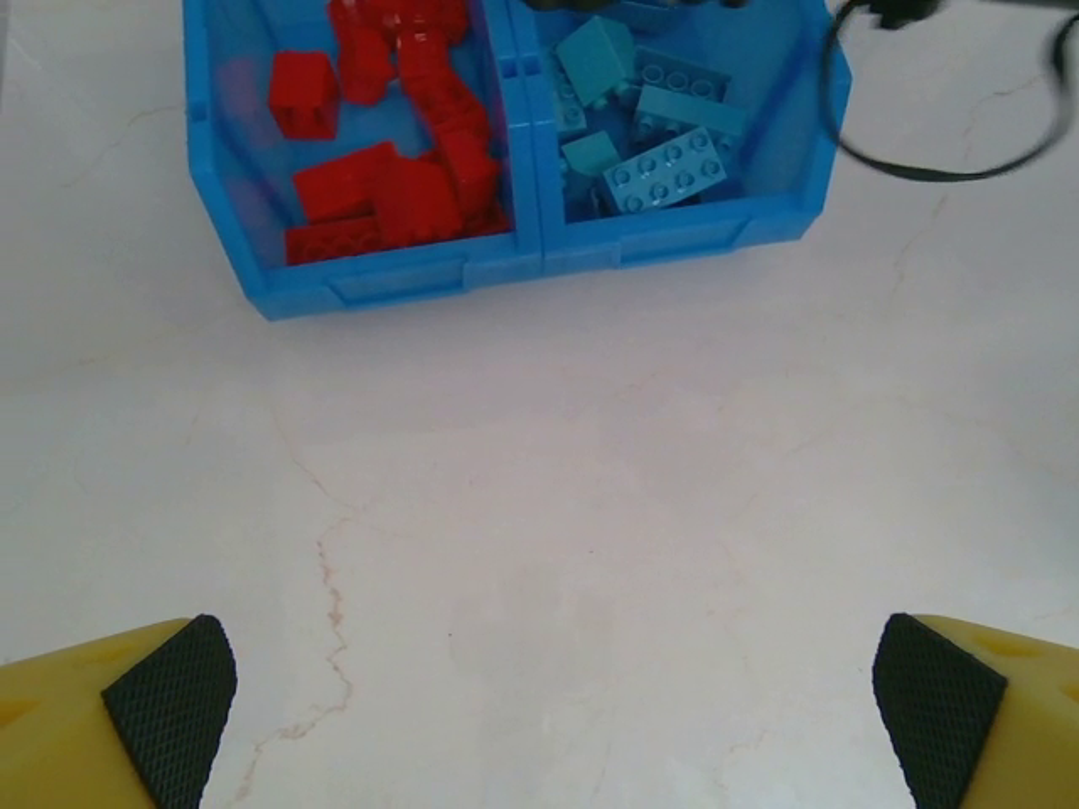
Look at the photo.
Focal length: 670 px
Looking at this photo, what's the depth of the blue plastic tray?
about 35.7 centimetres
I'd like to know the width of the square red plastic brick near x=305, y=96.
about 4.2 centimetres
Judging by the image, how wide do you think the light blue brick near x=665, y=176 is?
about 3.0 centimetres
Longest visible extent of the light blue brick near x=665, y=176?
about 6.6 centimetres
